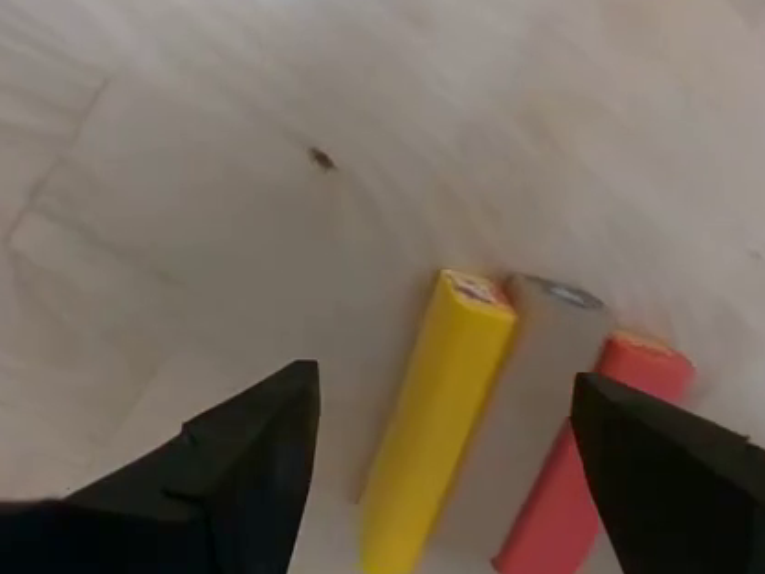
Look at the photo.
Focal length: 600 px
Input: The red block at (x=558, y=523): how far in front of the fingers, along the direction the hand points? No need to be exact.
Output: 1 in
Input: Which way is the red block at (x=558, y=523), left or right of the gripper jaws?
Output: right
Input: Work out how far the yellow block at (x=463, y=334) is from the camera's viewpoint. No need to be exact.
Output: 5 in
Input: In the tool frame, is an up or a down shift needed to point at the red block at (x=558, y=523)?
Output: down
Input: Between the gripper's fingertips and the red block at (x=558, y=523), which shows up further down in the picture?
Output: the red block at (x=558, y=523)
